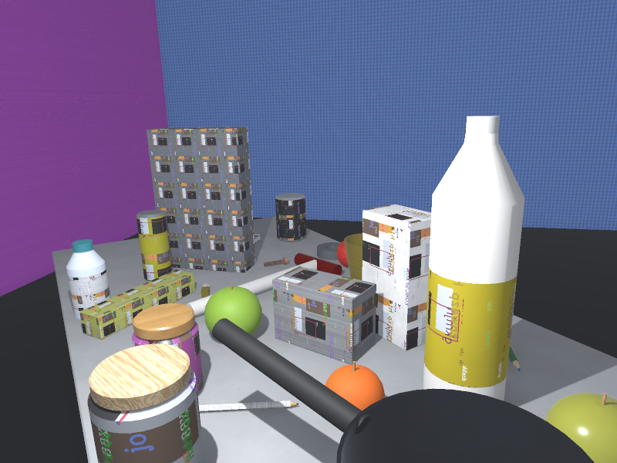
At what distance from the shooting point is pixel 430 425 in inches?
15.26

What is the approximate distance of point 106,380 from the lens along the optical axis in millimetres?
368

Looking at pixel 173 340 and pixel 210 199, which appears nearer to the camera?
pixel 173 340

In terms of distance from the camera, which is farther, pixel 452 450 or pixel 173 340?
pixel 173 340

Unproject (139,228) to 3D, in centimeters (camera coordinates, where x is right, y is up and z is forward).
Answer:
(-31.8, 0.5, 86.4)

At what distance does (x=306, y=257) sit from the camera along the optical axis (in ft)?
3.063

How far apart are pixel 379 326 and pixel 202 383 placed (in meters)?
0.261

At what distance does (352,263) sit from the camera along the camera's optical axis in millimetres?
818

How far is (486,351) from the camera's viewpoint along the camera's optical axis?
1.515ft

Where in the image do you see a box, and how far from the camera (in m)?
(135, 302), 0.719 m

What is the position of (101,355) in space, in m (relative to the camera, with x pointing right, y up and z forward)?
(-0.286, -0.171, 0.631)

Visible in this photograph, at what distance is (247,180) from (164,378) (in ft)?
1.927

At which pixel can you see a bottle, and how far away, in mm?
[473, 266], 440 mm

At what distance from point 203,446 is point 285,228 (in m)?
0.697

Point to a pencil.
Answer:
(247, 406)

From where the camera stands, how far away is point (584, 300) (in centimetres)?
253.1

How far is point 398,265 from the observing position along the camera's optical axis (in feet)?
1.986

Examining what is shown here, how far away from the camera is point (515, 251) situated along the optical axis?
0.445 metres

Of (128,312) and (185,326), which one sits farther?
(128,312)

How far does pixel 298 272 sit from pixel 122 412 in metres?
0.347
